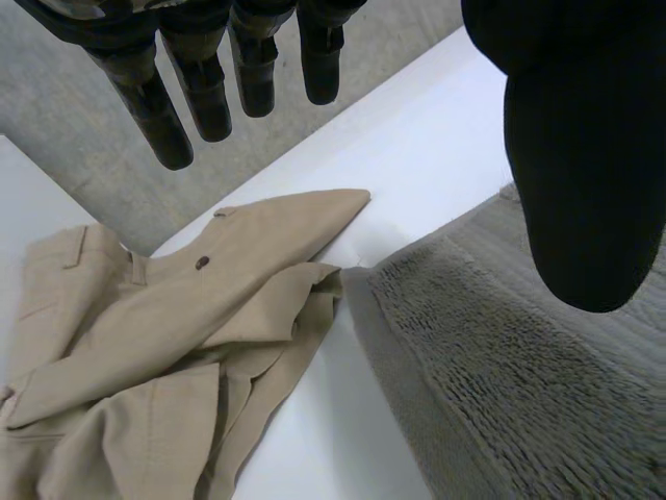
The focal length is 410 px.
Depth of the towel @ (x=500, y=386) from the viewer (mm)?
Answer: Roughly 151 millimetres from the viewpoint.
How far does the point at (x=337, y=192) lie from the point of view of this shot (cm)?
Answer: I'd say 34.1 centimetres.
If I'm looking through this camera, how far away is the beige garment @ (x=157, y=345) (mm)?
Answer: The camera is 237 millimetres from the beige garment @ (x=157, y=345).
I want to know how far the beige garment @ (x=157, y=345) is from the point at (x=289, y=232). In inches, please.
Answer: Around 5.2 inches, point to point.
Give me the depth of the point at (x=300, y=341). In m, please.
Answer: It's roughly 0.235 metres from the lens.
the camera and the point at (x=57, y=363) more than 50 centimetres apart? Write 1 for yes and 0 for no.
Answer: 0
